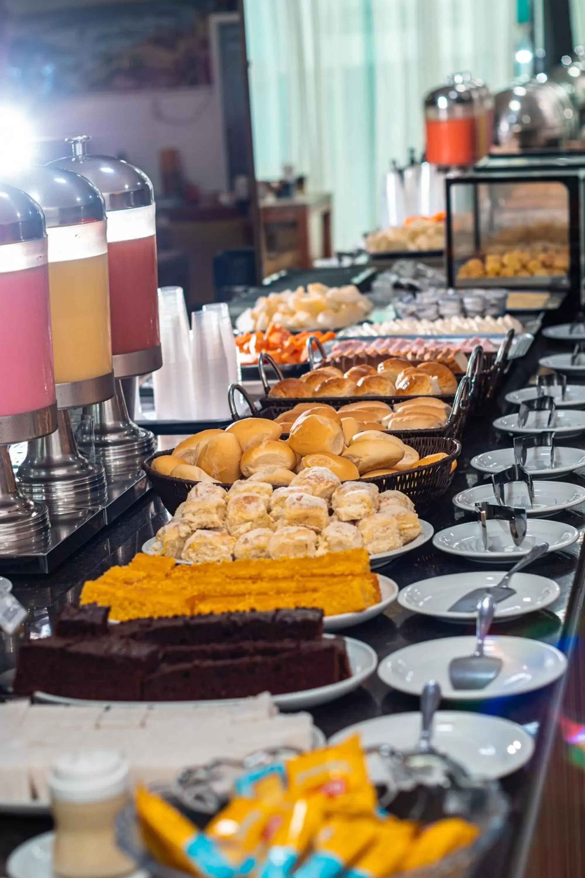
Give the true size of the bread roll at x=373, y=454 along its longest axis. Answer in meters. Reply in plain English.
Looks like 0.08 m.
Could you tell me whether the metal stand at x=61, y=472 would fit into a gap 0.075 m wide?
no
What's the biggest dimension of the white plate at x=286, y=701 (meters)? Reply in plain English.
Around 0.37 m, longest side.
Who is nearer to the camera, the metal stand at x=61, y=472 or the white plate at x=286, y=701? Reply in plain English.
The white plate, I think.
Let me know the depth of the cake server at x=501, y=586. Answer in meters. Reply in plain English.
That's 2.26 m.
